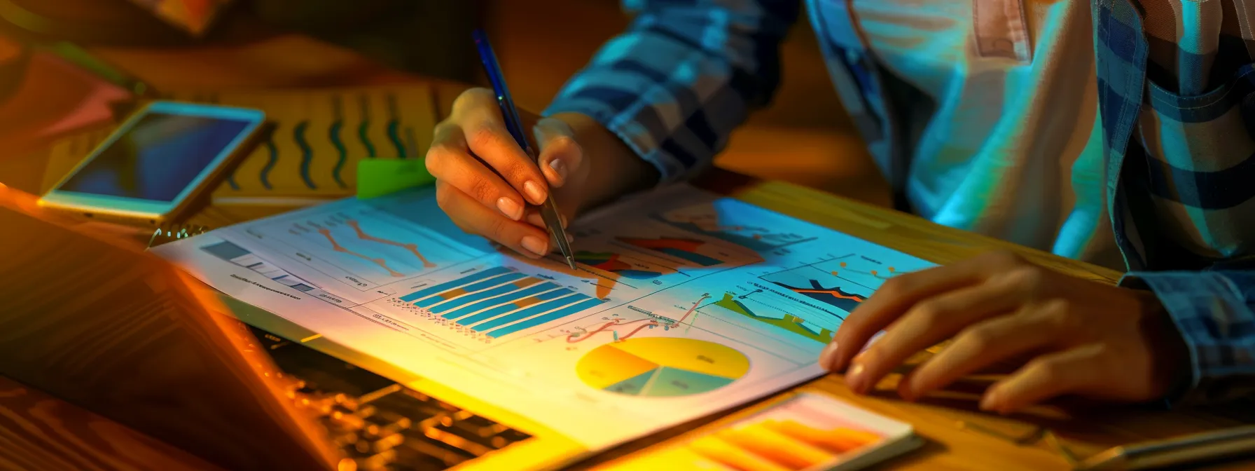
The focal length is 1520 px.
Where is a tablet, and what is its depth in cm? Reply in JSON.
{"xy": [158, 162], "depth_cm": 88.3}
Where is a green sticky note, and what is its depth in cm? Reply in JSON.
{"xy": [391, 176], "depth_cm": 88.2}
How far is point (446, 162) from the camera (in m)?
0.797
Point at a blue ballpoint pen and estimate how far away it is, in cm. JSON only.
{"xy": [519, 139], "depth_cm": 81.4}
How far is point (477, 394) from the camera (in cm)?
63.7
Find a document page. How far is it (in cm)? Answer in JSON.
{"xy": [555, 323], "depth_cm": 69.5}
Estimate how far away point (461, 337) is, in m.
0.681
